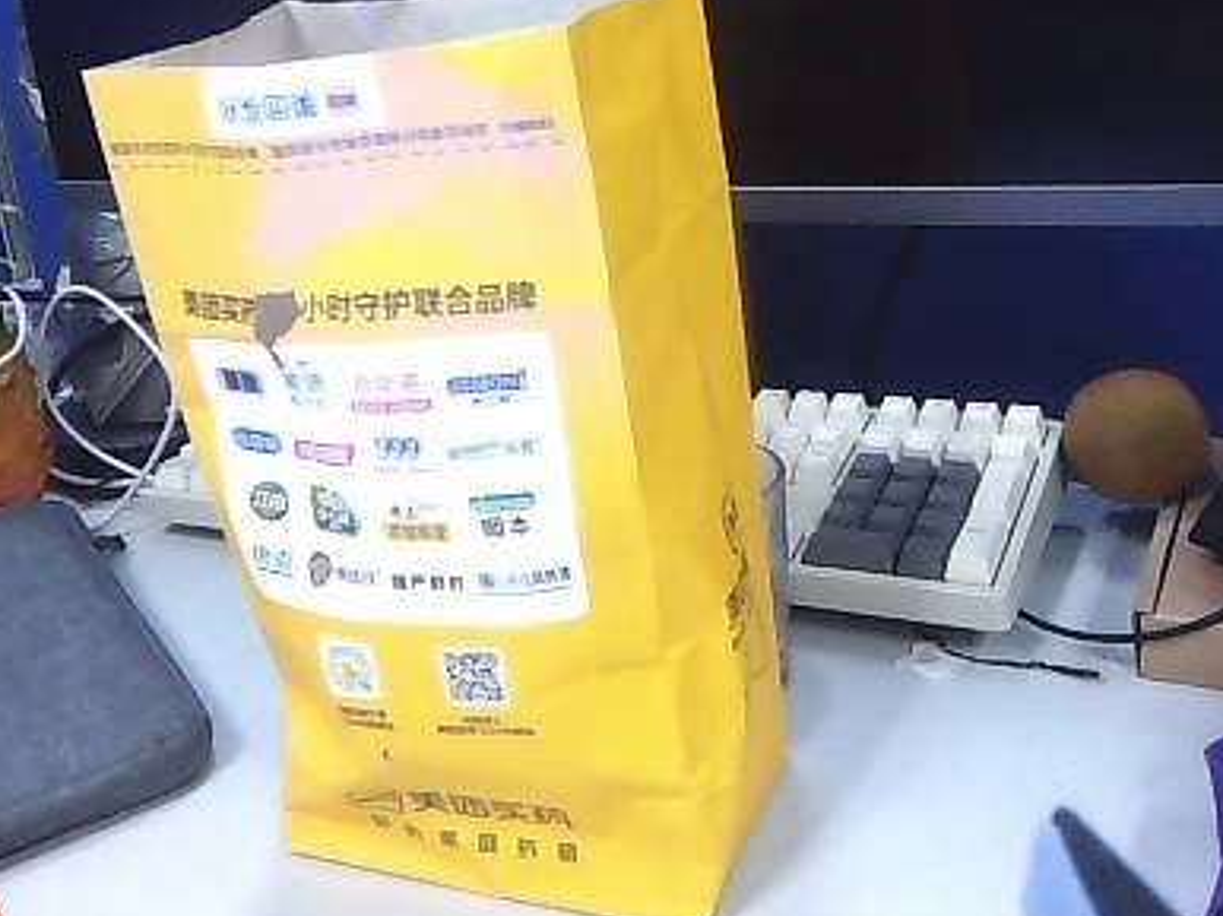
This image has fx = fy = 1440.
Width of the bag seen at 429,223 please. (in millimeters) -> 164 mm
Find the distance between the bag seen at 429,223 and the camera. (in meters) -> 0.375 m
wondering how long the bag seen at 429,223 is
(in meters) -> 0.286 m
